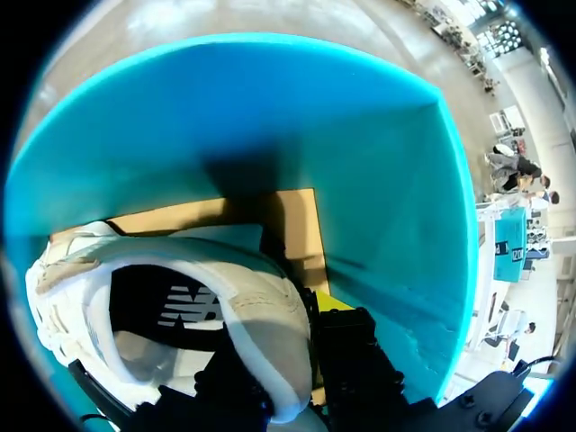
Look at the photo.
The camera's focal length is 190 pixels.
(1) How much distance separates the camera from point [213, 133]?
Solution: about 0.055 meters
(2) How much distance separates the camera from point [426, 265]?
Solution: about 0.068 meters
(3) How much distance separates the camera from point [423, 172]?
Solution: about 0.062 meters
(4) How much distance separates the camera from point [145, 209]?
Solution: about 0.119 meters
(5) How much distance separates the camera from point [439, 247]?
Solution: about 0.060 meters
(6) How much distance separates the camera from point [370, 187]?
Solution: about 0.096 meters
